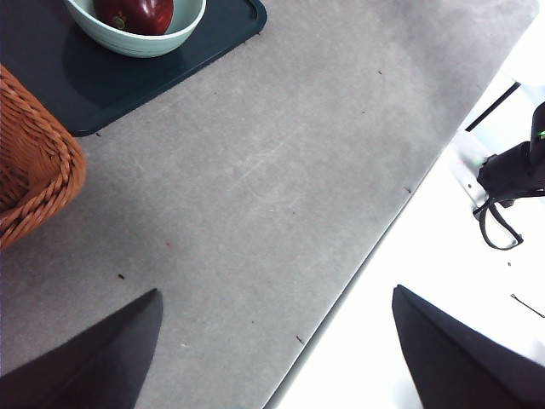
1. Taking x to grow rightward, would the offset dx = x_object - x_centre for the bowl at column 125, row 43 be negative or positive?
A. negative
B. positive
A. negative
2. Suppose a sheet of paper hides the photo's left half. Would most of the basket at column 43, row 161 be hidden?
A. yes
B. no
A. yes
